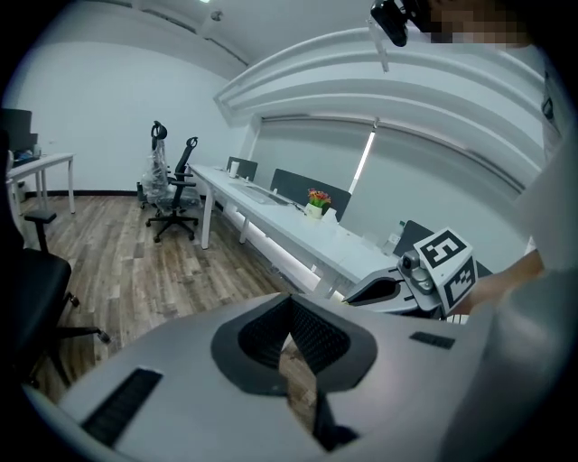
**Which sits further from the lens, the spot at (266, 154) or the spot at (386, 131)? Reply in plain English.**
Of the spot at (386, 131) and the spot at (266, 154), the one with the larger depth is the spot at (266, 154).

**Which has more distance from the camera: the spot at (354, 251) or the spot at (340, 227)? Reply in plain English.**
Of the spot at (340, 227) and the spot at (354, 251), the more distant from the viewpoint is the spot at (340, 227).

**Please determine whether the spot at (302, 196) is closer to the camera than the spot at (408, 248).**
no

**How far does the camera sit from the spot at (285, 138)? Reply in plain English.**
Measured from the camera, the spot at (285, 138) is 162.3 centimeters away.

**Q: distance between the spot at (285, 138) and the spot at (340, 227)? Reply in plain English.**
The distance of the spot at (285, 138) from the spot at (340, 227) is about 143.5 centimeters.

